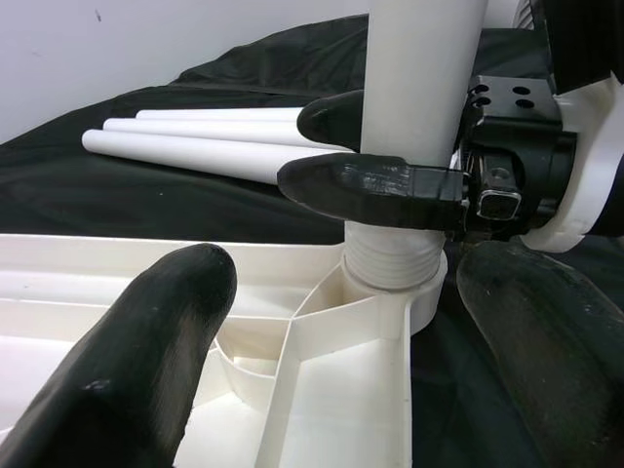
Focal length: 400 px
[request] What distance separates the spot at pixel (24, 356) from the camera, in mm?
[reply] 222 mm.
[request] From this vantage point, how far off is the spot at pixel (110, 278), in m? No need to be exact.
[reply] 0.24 m.
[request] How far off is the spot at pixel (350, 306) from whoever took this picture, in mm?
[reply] 184 mm.
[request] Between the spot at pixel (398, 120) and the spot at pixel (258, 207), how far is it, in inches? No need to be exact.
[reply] 8 in.
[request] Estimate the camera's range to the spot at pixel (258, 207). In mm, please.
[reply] 312 mm.
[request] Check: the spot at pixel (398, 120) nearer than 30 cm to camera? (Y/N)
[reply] Y.
